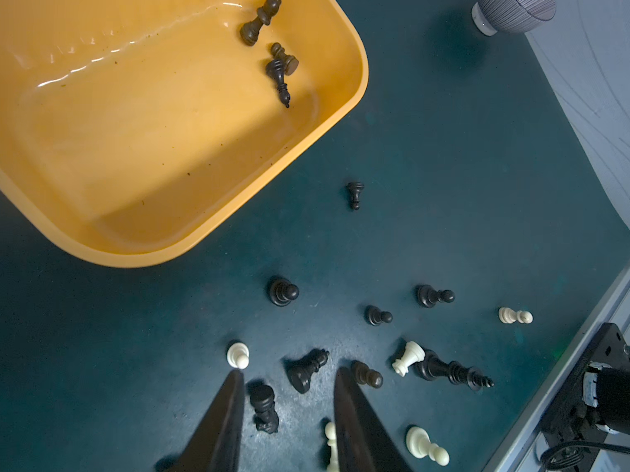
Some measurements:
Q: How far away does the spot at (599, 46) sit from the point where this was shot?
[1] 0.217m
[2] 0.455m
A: 2
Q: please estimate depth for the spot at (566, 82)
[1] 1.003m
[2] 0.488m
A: 2
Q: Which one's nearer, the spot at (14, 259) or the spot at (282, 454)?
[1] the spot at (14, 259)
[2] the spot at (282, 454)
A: 1
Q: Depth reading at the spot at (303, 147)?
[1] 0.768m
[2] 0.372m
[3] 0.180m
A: 3
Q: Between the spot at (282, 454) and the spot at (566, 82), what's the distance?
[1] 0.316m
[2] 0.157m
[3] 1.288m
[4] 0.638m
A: 4
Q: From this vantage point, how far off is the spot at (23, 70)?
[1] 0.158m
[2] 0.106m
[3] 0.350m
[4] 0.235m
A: 1
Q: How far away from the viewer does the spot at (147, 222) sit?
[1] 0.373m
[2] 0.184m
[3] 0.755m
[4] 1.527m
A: 2
